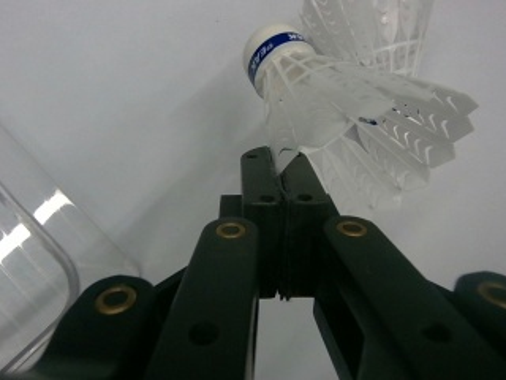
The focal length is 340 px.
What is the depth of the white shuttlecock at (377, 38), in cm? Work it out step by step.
Real size: about 4.6 cm
Endpoints: (310, 38), (422, 38)
Apparent size = 422 - 310 = 112 px
Depth = focal length * real size / apparent size = 340 * 4.6 / 112 = 14.0 cm
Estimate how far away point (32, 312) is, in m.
0.15
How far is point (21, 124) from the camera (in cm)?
16.4
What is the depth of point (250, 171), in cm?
10.4
